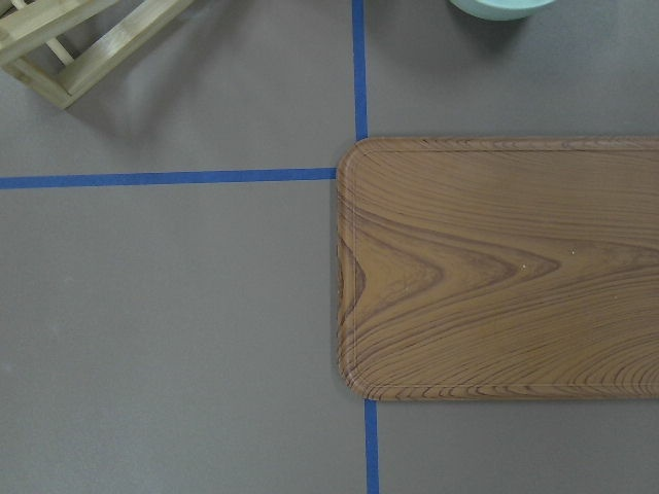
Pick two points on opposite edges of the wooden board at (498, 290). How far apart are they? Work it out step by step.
Actual span ~ 21.3 cm
Endpoints: (498, 139), (498, 397)
Apparent span = 397 - 139 = 258 px
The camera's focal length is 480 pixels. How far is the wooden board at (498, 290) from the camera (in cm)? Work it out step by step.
Depth = focal length * actual span / apparent span = 480 * 21.3 / 258 = 39.6 cm
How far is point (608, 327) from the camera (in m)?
0.392
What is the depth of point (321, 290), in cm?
40.4
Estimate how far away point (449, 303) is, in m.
0.393
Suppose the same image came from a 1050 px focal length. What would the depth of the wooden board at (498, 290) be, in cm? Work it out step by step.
Depth = focal length * actual span / apparent span = 1050 * 21.3 / 258 = 86.7 cm
